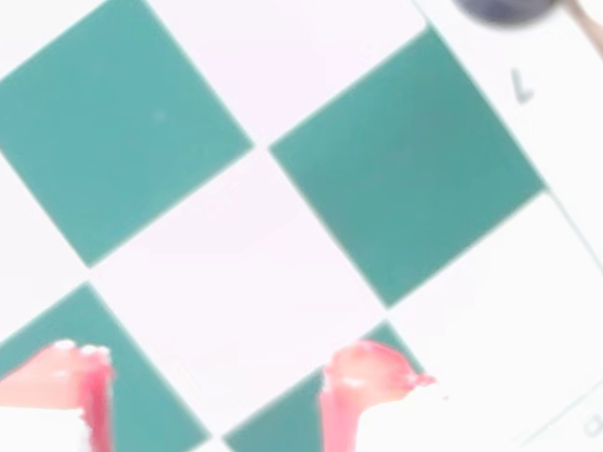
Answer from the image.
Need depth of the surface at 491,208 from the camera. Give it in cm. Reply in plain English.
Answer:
The range from the camera to the surface at 491,208 is 20 centimeters.
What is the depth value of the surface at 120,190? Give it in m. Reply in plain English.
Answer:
The surface at 120,190 is at a depth of 0.20 meters.
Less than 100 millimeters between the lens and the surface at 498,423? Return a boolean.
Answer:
False
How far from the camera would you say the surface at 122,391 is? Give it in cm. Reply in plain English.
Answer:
From the viewpoint of this photo, the surface at 122,391 is 20 centimeters away.
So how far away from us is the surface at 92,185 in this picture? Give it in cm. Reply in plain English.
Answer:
The z-distance from the camera to the surface at 92,185 is 20 centimeters.
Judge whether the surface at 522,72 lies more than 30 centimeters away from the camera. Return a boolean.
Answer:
False
